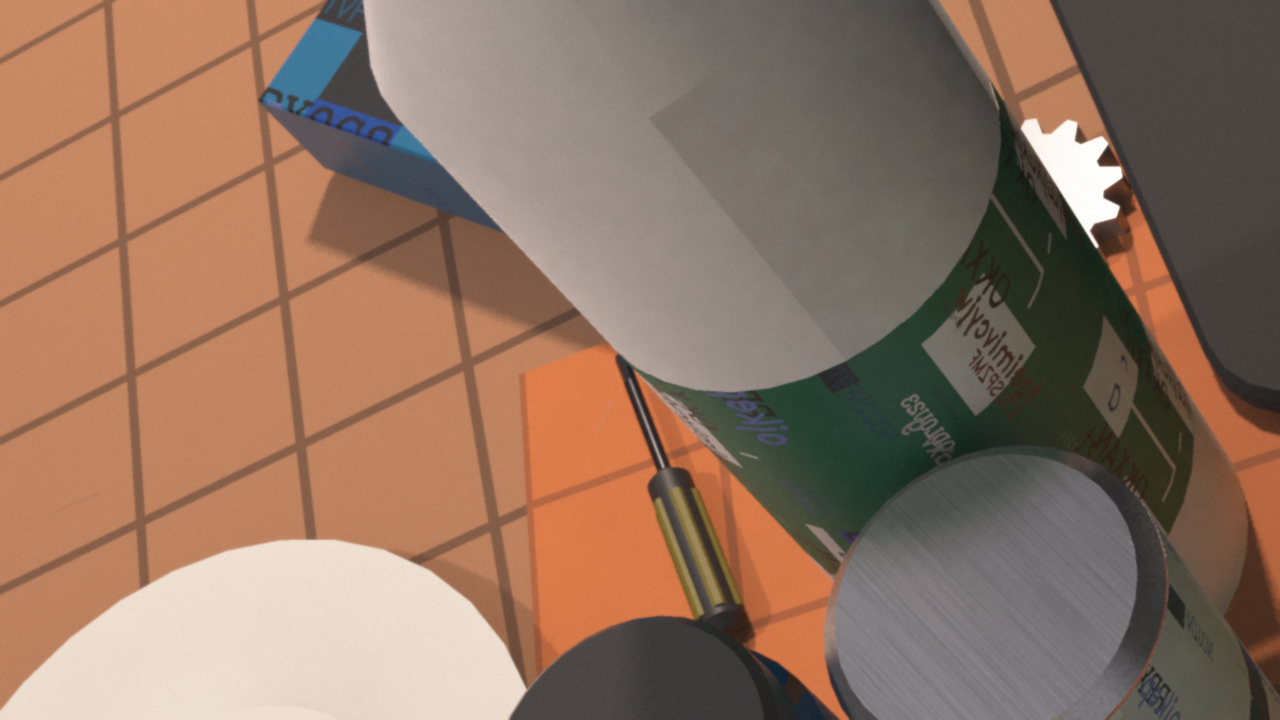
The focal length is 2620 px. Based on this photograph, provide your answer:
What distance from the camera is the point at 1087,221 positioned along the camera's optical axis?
2.122 feet

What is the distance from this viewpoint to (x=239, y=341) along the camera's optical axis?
788 millimetres

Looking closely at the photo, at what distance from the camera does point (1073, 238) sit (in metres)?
0.510

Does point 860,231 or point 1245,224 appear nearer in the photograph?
point 860,231

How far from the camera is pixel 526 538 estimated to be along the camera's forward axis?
2.280 ft

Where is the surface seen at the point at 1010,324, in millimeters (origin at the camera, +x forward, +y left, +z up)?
(487, -69, 7)

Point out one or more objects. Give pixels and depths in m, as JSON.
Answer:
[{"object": "screwdriver", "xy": [687, 527], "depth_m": 0.651}]

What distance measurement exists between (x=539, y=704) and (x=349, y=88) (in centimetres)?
31.2

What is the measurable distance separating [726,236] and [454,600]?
0.842 ft

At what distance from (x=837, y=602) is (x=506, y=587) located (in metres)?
0.218

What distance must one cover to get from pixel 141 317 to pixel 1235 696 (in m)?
0.429

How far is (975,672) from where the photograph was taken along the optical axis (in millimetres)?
463

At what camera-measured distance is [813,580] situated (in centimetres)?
64.1

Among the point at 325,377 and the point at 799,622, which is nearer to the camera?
the point at 799,622

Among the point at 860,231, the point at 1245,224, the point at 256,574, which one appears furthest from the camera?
the point at 256,574

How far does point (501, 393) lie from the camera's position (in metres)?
0.726

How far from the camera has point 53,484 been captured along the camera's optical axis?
795 mm

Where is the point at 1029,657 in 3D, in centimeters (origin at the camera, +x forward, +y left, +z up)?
(46.0, -6.8, -5.2)
